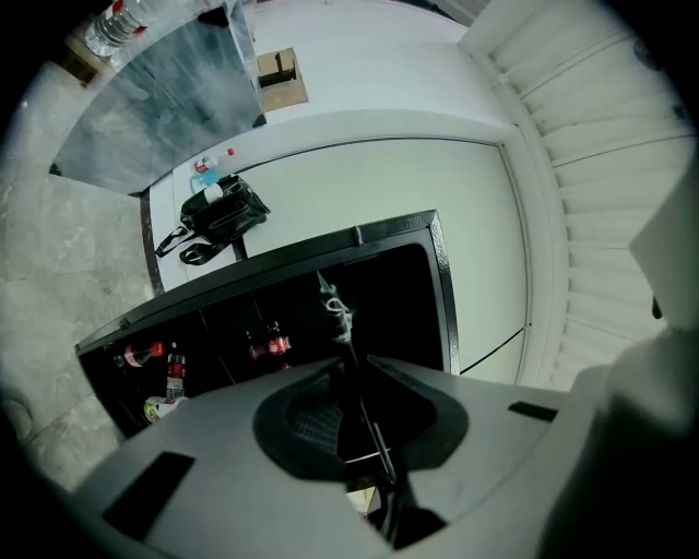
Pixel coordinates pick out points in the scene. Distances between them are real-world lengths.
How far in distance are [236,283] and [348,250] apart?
131mm

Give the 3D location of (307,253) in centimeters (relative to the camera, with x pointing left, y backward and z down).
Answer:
(4.8, -17.3, -2.7)

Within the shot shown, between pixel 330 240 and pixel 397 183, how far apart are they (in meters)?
0.883

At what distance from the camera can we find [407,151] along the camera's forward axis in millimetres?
846

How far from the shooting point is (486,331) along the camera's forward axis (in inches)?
42.30

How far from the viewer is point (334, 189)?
2.642 feet

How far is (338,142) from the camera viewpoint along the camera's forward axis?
31.02 inches

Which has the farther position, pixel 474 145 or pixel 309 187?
pixel 474 145

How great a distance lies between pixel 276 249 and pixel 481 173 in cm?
152.2

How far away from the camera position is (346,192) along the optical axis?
32.09 inches

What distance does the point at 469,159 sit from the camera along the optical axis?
912 mm

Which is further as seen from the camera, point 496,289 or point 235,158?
point 496,289

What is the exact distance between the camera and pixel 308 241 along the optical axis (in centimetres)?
17.2

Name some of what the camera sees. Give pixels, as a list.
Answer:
- shelf (347,351)

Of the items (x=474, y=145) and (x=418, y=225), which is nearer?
(x=418, y=225)

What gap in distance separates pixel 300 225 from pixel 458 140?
1.309m

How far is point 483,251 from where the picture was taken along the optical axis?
981 millimetres

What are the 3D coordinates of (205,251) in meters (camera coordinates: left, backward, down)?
(0.640, -0.580, -0.118)
